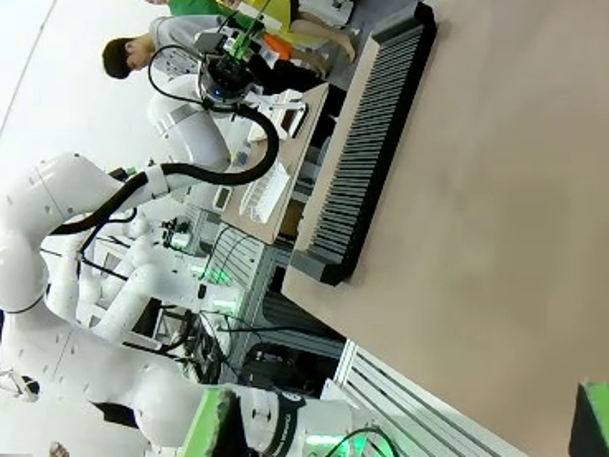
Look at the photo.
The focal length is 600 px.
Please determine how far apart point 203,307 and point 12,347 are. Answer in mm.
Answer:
About 1356 millimetres
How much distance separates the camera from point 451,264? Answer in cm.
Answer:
About 67.2 centimetres
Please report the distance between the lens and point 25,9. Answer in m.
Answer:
About 4.422 metres
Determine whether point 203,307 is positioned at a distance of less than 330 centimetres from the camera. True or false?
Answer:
True
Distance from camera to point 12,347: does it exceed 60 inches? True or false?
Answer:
False
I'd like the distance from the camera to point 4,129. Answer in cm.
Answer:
About 453.7 centimetres
